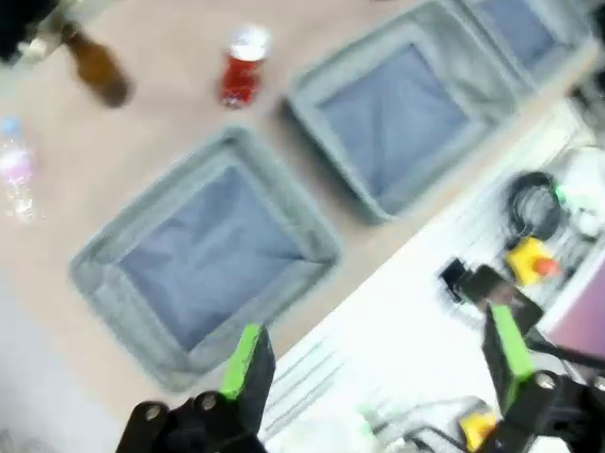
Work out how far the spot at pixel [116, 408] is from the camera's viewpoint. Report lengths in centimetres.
About 47.7 cm.

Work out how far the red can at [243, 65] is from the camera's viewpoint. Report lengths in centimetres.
About 41.2 cm.

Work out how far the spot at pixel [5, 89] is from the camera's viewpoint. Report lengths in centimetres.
About 122.7 cm.

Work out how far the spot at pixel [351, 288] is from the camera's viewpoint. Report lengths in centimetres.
About 53.0 cm.

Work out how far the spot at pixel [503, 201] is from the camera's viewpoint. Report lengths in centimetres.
About 72.9 cm.

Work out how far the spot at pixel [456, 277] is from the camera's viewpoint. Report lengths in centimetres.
About 70.4 cm.

